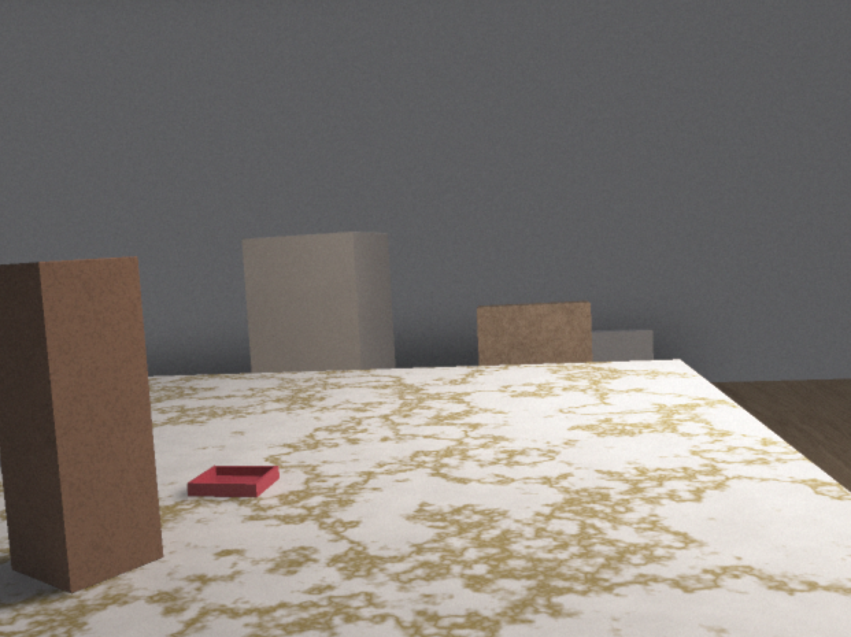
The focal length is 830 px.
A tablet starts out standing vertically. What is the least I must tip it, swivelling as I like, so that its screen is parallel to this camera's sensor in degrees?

around 5°

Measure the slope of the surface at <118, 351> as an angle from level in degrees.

around 90°

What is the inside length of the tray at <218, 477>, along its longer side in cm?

around 6.7 centimetres

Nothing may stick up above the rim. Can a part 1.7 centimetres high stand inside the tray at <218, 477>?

no

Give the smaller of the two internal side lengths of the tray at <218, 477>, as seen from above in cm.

around 6.0 centimetres

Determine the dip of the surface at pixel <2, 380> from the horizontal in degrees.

around 90°

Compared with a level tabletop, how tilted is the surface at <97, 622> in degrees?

around 0°

